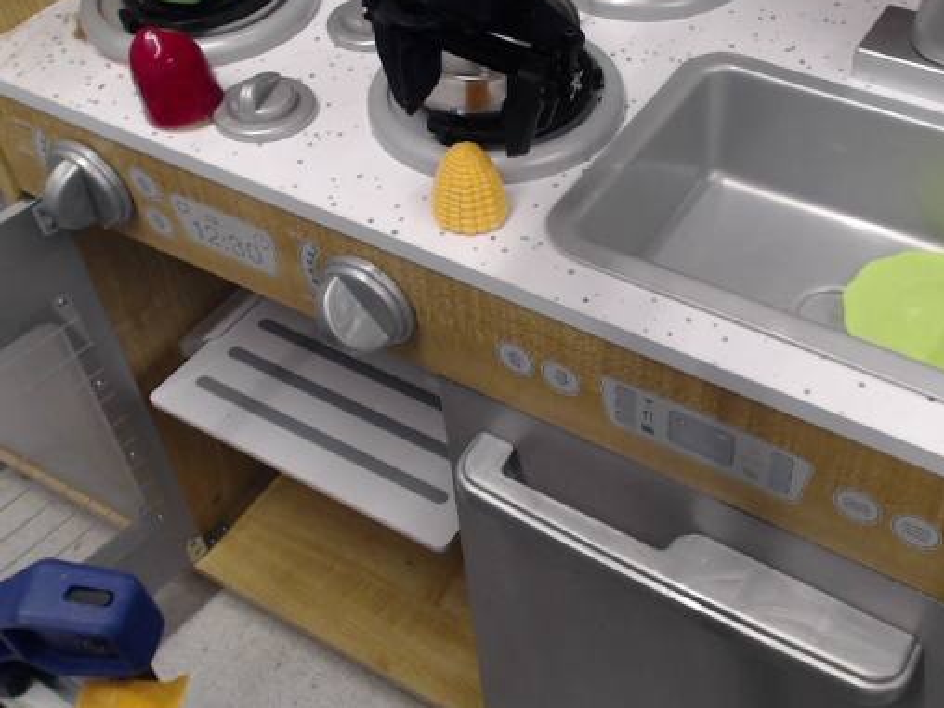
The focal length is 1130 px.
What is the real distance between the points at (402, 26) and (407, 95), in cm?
3.7
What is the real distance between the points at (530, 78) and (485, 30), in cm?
2.6
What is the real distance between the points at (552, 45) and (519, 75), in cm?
2.2
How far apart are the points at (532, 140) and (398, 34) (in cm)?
7.2
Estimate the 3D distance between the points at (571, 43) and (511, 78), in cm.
3.0
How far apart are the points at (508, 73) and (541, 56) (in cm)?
2.1
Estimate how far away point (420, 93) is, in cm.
52.2
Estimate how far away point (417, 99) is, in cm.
52.1
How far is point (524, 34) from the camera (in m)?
0.46
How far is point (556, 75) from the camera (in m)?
0.47
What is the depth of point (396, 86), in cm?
50.9
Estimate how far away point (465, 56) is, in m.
0.49
